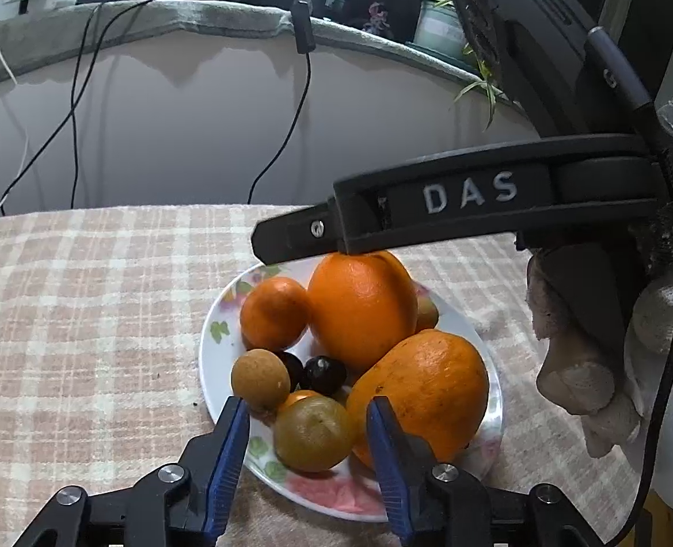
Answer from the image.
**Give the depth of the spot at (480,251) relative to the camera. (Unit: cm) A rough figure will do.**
~41cm

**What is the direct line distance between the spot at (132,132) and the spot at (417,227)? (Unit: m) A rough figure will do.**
~0.42m

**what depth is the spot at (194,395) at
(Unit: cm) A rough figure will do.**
~17cm

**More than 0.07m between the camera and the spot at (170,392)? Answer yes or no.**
Yes

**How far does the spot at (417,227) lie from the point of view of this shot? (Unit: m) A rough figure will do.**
~0.08m

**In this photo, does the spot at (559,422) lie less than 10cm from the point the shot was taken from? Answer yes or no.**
No

